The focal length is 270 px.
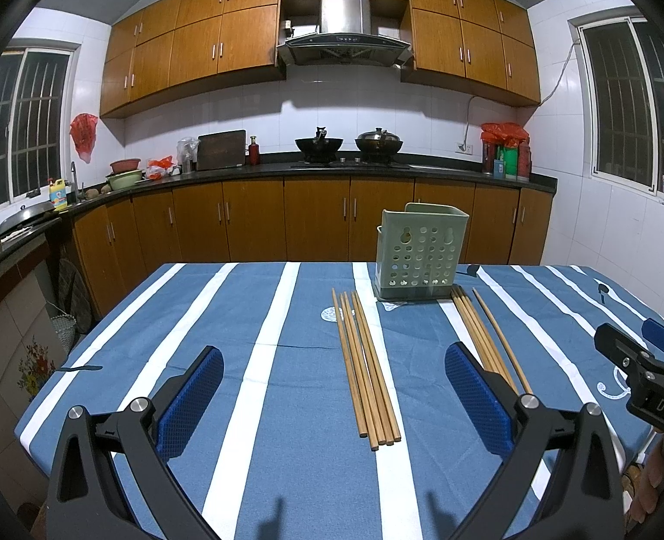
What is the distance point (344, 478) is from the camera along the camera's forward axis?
163 millimetres

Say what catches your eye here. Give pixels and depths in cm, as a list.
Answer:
- table (119, 335): 29.6 cm

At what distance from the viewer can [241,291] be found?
43.4 centimetres

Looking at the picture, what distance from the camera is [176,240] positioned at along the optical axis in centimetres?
158.6

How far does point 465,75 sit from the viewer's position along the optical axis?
4.311 ft

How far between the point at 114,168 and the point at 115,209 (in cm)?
64.8

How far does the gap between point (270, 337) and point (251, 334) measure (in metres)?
0.03

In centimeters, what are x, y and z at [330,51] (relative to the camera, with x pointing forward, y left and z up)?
(135.3, 1.7, 146.3)

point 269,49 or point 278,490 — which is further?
point 269,49

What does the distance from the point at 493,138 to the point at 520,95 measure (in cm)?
46.3

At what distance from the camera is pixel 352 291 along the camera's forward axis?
1.436ft

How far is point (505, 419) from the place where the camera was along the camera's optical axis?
5.9 cm

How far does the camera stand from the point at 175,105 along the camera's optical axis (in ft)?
5.53

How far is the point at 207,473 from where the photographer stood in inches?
6.05

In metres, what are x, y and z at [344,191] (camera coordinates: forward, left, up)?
(1.481, -0.070, 0.448)

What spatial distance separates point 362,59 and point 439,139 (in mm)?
881

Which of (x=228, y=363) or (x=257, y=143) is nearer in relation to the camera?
(x=228, y=363)

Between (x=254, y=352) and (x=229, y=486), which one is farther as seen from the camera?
(x=254, y=352)
